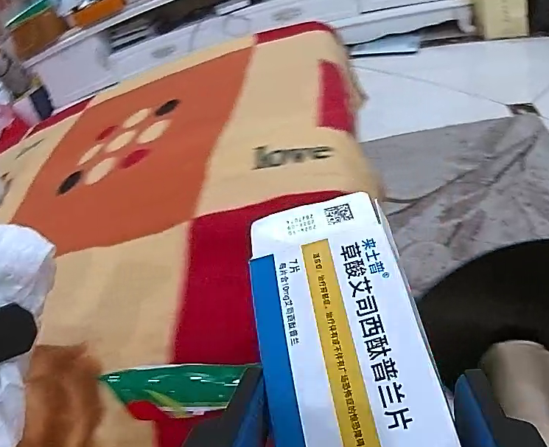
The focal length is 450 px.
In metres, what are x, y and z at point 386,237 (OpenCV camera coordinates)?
(0.033, 0.004, 0.131)

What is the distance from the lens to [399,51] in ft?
5.232

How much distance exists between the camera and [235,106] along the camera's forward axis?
1.406ft

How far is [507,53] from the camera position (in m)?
1.415

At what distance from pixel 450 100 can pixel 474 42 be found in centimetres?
50.0

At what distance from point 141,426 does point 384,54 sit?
5.558 ft

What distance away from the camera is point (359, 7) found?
161.9 cm

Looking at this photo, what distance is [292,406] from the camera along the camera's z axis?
0.105 m

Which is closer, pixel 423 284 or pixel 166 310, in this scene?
pixel 166 310

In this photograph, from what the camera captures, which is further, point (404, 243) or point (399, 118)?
point (399, 118)

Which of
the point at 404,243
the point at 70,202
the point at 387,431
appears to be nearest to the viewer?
the point at 387,431

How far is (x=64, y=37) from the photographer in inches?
69.72

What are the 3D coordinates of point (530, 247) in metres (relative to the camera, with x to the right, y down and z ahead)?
(0.139, 0.011, 0.221)

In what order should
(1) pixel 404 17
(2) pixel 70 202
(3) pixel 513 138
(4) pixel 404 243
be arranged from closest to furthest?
(2) pixel 70 202 → (4) pixel 404 243 → (3) pixel 513 138 → (1) pixel 404 17

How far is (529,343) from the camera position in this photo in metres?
0.263

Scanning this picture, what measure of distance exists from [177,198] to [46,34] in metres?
1.925

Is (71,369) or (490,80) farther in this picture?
(490,80)

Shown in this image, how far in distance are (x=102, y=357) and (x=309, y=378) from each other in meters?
0.179

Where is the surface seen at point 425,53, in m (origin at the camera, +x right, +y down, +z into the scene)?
(0.544, -0.655, 1.568)

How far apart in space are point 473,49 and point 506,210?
92.4 cm

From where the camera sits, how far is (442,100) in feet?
4.210

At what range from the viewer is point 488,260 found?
0.226 metres

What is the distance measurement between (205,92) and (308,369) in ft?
1.391
